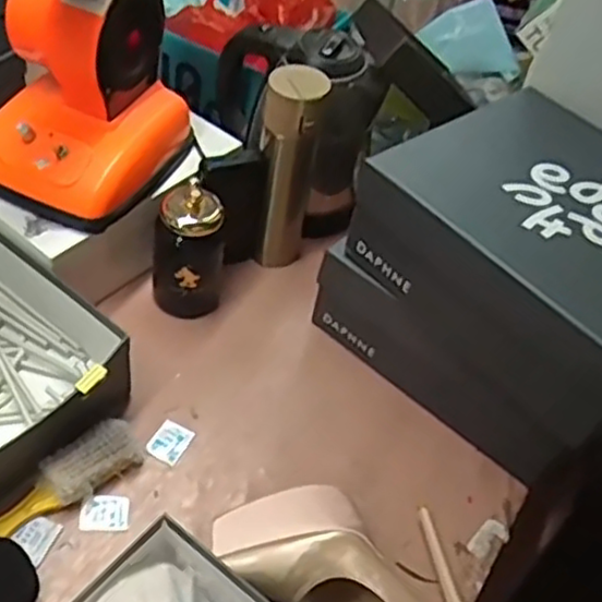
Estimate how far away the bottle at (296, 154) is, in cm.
87.3
